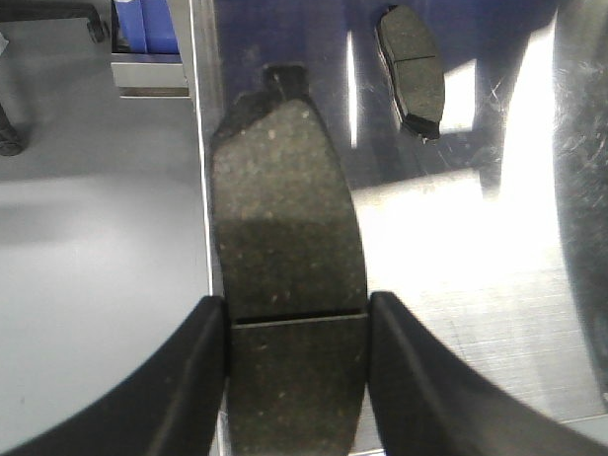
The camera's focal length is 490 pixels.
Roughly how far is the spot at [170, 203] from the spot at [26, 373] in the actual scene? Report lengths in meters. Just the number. 0.457
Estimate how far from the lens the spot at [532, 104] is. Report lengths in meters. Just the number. 0.355
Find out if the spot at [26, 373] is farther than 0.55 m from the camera yes
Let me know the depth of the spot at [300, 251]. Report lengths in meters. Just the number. 0.111
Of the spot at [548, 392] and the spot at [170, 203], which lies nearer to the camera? spot at [548, 392]
